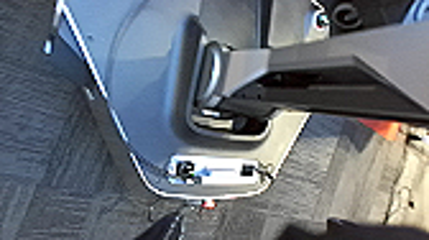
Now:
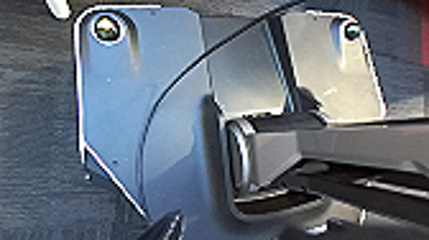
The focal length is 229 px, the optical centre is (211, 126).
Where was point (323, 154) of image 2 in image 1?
[285, 64]
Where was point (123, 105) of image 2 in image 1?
out of view
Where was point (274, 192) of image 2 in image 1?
[221, 124]
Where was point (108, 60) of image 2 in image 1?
out of view
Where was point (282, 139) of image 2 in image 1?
[254, 56]
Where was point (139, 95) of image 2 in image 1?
out of view
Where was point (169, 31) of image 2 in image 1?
out of view
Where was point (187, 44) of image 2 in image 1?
out of view
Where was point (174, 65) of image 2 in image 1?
out of view
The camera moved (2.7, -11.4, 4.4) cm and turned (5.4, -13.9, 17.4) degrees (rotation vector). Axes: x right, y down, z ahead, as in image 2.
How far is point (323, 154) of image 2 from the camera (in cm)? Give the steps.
In image 1: (285, 64)
Lens distortion: small
With the camera's turn undone = (285, 64) rotated by (-5.4, 13.9, -17.4) degrees = (327, 52)
Parallax in y = 52 - 154 = -102 px
Pixels from centre = 52 - 126 = -74 px
Depth = (focal length * move down - pixels from centre * move ahead) / parallax = (229 * (-11.4) - (-74) * 4.4) / (-102) = (-2610.6 - (-325.6)) / (-102) = -2285 / (-102) = 22.4 cm
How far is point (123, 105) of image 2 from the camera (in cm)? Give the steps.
In image 1: out of view, so can't triangulate
Depth ~ 38.7 cm
